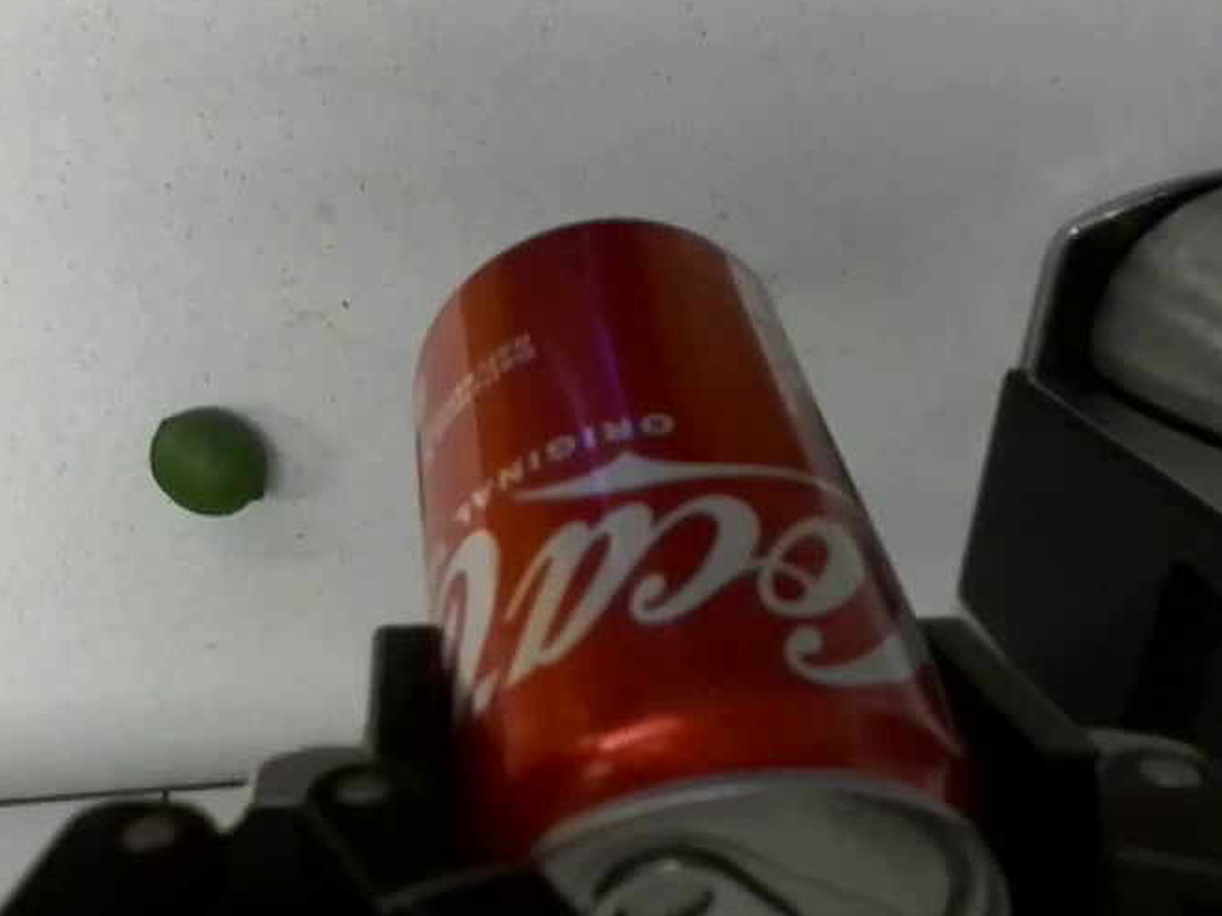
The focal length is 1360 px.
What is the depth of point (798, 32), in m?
0.673
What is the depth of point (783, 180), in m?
0.713
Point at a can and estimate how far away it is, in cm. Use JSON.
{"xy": [712, 748], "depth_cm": 12.2}
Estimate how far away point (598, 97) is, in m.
0.684
